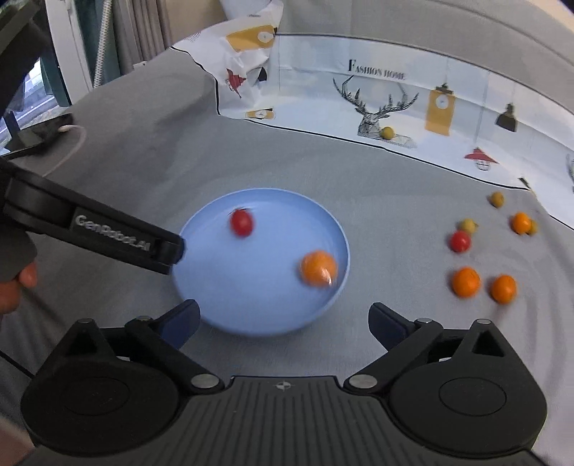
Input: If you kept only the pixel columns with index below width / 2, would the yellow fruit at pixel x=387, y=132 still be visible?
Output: no
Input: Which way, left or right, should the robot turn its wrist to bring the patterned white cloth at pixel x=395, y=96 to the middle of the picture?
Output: right
